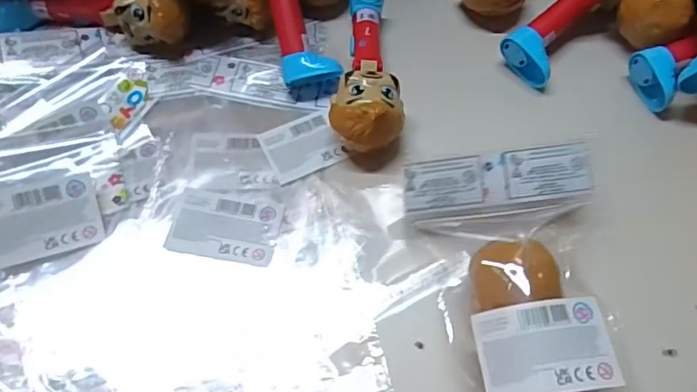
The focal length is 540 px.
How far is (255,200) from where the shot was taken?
12.67 inches

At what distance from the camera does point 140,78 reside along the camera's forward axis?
1.168 ft

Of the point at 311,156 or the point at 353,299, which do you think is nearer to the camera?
the point at 353,299

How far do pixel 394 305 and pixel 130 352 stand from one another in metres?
0.137

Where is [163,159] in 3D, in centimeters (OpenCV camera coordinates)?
(-11.2, -2.3, 33.4)

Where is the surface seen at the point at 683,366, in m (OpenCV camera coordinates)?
(0.167, 0.085, 0.265)

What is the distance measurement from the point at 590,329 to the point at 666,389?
2.50 inches

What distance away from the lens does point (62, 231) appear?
0.301 m

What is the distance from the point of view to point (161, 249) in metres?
0.304

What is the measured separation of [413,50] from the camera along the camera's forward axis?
0.371 meters

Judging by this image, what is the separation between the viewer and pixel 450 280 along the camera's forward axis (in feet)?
0.957

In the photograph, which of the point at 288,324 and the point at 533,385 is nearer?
the point at 533,385

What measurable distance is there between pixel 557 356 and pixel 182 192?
219 mm

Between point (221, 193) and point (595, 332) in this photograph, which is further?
point (221, 193)

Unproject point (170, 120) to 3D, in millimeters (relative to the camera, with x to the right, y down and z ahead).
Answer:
(-112, -48, 347)

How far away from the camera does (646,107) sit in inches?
12.96

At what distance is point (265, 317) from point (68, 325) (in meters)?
0.099

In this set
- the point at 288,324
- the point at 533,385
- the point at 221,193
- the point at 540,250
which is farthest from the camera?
the point at 221,193

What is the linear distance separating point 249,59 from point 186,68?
0.041 m

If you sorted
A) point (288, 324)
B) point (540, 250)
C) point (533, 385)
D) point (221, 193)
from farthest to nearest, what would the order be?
point (221, 193) → point (288, 324) → point (540, 250) → point (533, 385)

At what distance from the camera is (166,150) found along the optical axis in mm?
336

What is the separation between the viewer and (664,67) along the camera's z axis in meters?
0.318

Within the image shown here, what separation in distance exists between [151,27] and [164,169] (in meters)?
0.092
